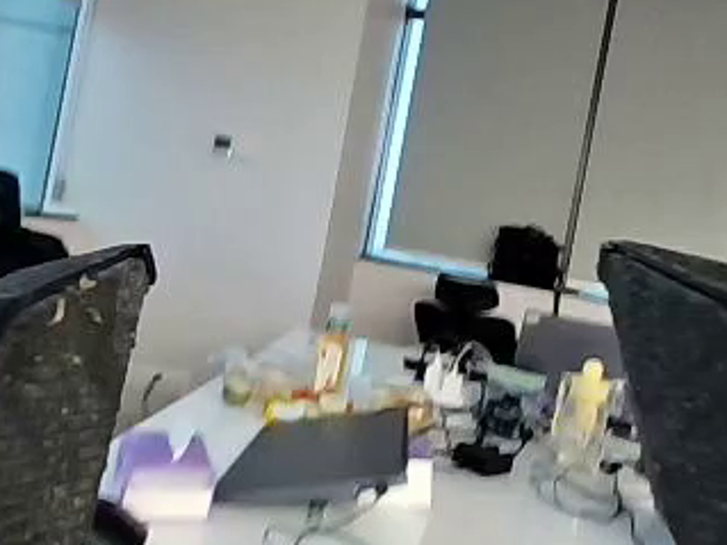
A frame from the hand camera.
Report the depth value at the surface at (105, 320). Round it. The camera sees the surface at (105, 320) at a depth of 8 cm.
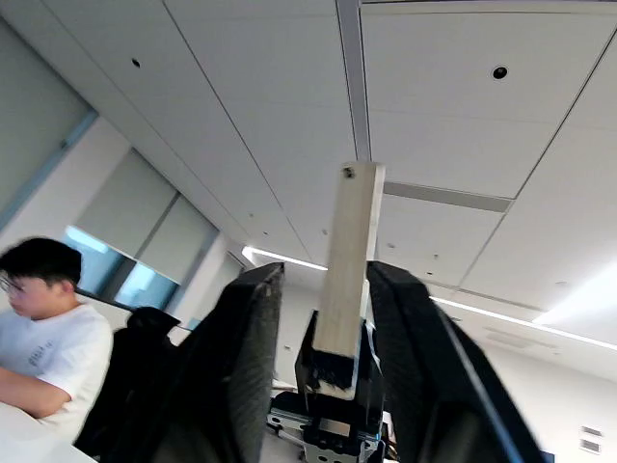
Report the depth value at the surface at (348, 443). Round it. The camera sees the surface at (348, 443) at a depth of 18 cm.
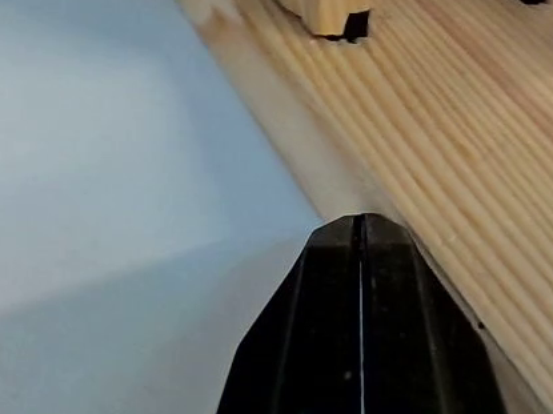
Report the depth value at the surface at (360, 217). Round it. The camera sees the surface at (360, 217) at a depth of 9 cm.
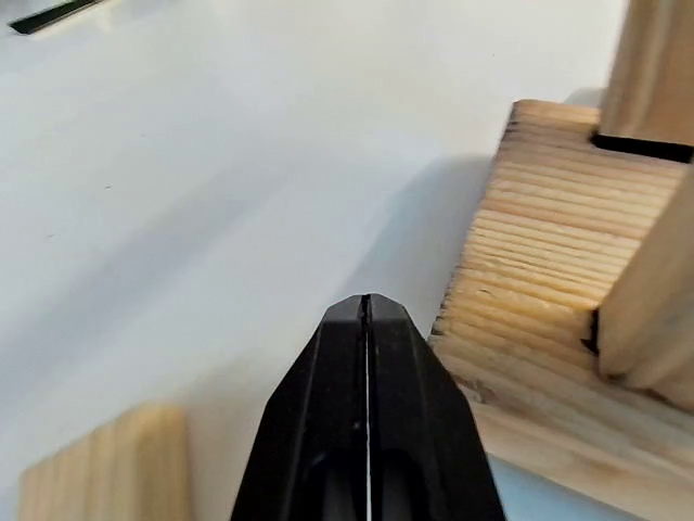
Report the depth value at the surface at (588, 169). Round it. The camera sees the surface at (588, 169) at a depth of 13 cm.
